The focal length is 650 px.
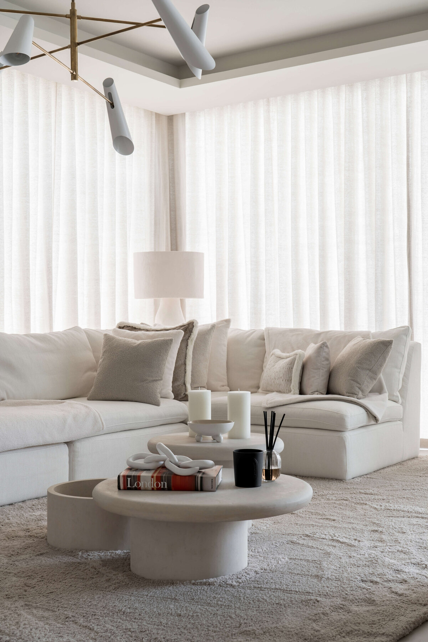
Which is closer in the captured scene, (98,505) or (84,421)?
(98,505)

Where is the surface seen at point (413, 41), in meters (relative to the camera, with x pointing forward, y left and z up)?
(4.30, -1.32, 1.85)

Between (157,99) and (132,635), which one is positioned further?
(157,99)

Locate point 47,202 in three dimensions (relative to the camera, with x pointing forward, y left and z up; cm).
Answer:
(493, 126, 90)

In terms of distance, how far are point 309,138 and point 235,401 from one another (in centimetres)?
322

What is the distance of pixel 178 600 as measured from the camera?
75.5 inches

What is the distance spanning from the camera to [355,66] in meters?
4.74

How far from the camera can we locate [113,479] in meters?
2.31

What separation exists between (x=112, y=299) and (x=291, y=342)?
5.66 ft

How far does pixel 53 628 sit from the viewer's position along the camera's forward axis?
174cm

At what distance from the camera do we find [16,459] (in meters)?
3.08

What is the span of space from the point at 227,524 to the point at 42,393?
2.16 m

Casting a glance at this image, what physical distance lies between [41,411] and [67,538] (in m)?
1.03

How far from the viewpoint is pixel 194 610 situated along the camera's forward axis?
1848mm

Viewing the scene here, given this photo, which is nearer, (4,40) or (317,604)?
(317,604)

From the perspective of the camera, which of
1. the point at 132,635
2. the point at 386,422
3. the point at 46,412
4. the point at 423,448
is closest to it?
the point at 132,635

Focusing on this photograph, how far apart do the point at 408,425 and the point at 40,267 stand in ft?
9.41

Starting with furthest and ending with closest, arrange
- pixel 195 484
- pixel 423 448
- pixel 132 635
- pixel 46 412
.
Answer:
pixel 423 448 > pixel 46 412 > pixel 195 484 > pixel 132 635

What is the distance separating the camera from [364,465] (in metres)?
3.73

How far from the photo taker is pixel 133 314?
18.9 feet

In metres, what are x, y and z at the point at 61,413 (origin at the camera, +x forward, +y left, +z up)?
(3.34, 0.78, -0.48)

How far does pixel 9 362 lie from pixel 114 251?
1931mm

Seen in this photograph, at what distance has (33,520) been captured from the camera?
2.80 meters
